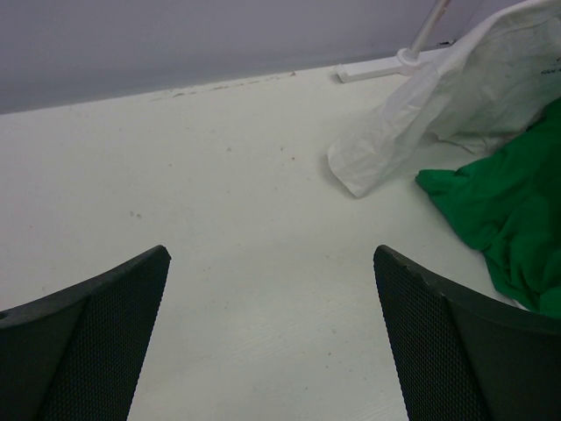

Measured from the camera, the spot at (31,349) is 7 cm away.
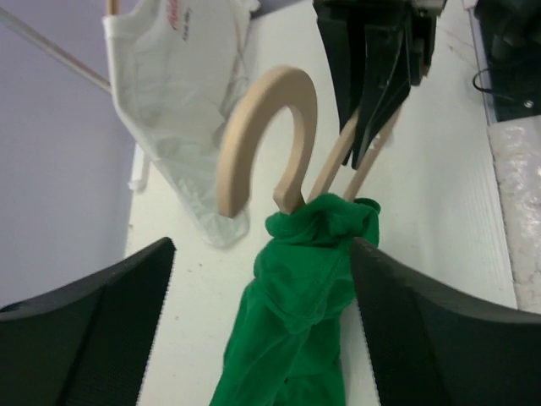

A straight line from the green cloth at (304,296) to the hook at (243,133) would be 12 cm long.
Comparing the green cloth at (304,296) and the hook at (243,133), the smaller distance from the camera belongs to the hook.
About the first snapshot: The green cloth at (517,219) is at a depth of 52 cm.
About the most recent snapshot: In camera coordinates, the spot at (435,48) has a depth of 53 cm.
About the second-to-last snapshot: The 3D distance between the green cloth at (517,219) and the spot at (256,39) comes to 55 cm.
